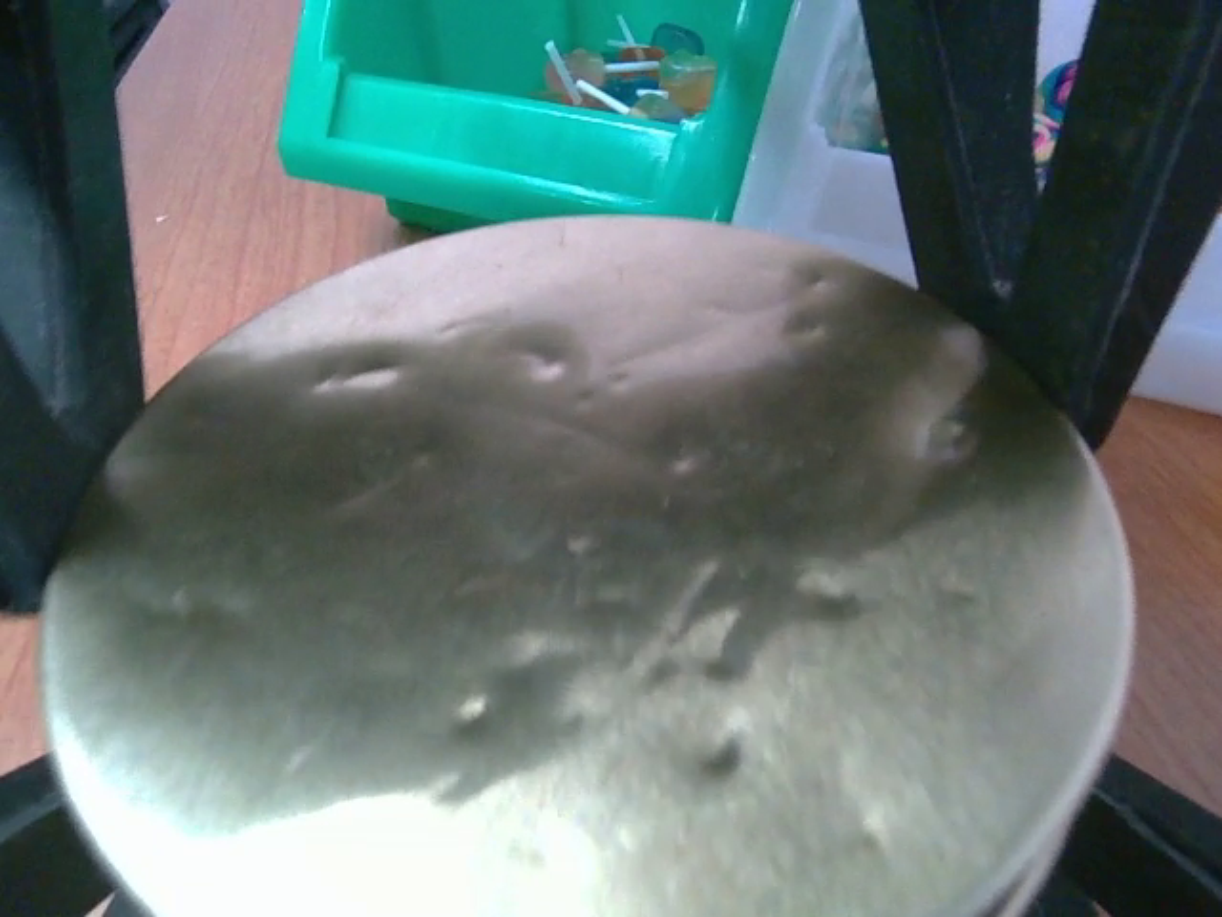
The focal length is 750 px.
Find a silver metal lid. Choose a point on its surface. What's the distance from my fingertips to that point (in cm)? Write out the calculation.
Where the fingertips would meet: at (620, 722), depth ≈ 9.5 cm
Silver metal lid: at (608, 568), depth ≈ 5.1 cm
Forward = object depth − fingertip depth = 5.1 − 9.5 = -4.4 cm
Right of the fingertips ≈ -0.1 cm
Down from the fingertips ≈ -2.6 cm
Distance = √(forward² + right² + down²) = √((-4.4)² + (-0.1)² + (-2.6)²) = 5.1 cm
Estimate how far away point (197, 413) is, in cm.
6.6
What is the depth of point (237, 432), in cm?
6.4
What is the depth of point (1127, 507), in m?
0.142
